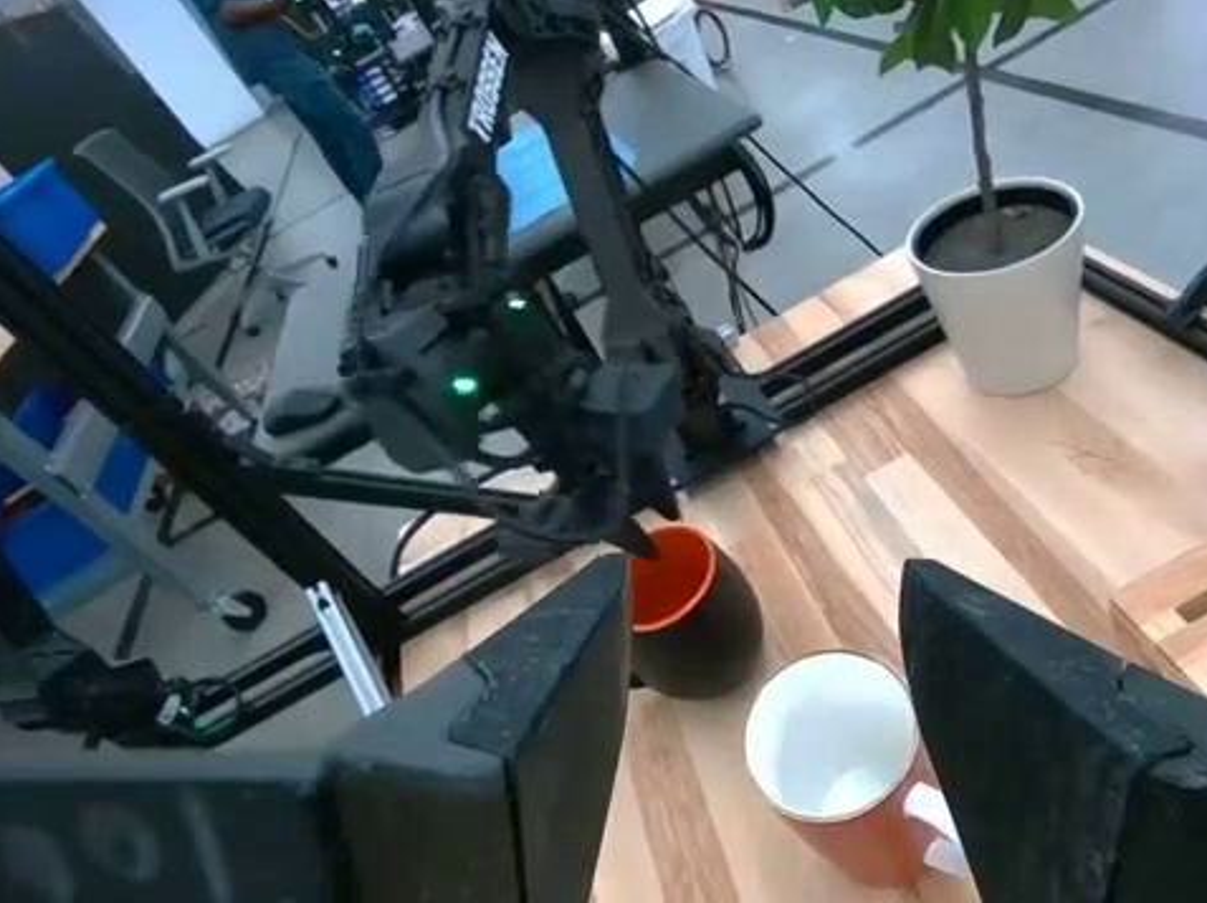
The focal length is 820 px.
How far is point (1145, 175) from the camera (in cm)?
243.2
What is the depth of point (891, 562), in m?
0.633
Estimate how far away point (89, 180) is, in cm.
395.3
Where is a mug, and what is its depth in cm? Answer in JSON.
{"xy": [694, 608], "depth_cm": 53.3}
